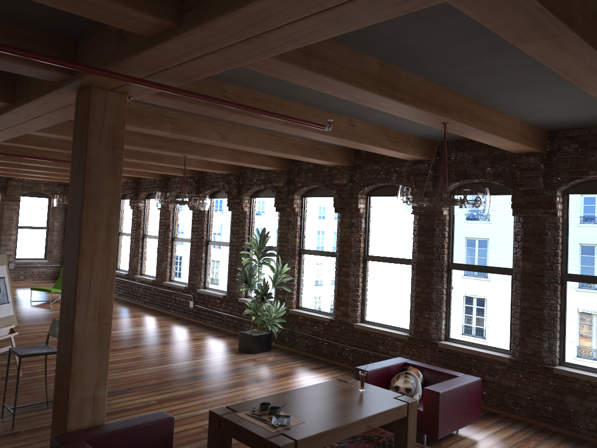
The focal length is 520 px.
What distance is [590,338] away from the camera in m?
5.75

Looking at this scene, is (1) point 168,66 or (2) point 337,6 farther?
(1) point 168,66

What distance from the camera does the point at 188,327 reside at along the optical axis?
10.4 meters

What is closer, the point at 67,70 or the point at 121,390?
the point at 67,70

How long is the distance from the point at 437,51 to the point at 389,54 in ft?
1.09

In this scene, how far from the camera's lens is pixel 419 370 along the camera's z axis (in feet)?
19.5

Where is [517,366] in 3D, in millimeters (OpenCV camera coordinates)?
(2601, 1970, 6135)

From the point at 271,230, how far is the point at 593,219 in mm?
5541

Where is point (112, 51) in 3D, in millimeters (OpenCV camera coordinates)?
(-1183, -946, 3280)

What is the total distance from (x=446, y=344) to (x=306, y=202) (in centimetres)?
352

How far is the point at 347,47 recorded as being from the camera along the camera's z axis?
3585mm

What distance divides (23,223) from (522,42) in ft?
54.9

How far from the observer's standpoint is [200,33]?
265 cm

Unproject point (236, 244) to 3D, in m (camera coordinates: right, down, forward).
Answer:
(-1.22, 0.89, 10.26)

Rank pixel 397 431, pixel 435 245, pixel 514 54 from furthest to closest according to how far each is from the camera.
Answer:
1. pixel 435 245
2. pixel 397 431
3. pixel 514 54

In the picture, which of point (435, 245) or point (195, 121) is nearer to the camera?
point (195, 121)

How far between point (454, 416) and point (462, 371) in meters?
1.54

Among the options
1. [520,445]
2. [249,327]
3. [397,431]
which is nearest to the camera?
[397,431]

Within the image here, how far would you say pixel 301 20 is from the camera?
7.93ft

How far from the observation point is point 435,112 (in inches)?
172

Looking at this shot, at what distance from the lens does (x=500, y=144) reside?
561 cm

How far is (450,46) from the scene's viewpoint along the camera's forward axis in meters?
3.51

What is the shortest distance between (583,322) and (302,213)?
4.75 m
